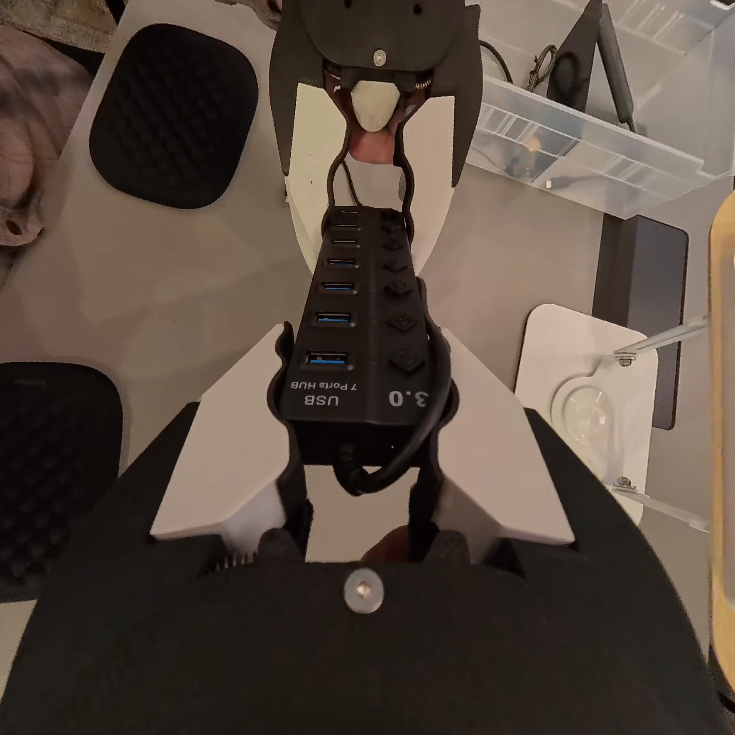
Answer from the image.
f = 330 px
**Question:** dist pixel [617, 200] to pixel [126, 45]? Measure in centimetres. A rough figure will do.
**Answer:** I'd say 54cm.

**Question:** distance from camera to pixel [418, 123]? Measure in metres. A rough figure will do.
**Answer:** It's about 0.17m away.

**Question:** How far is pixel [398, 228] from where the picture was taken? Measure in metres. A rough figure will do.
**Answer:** 0.17m or so.

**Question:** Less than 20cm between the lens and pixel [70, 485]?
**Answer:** no

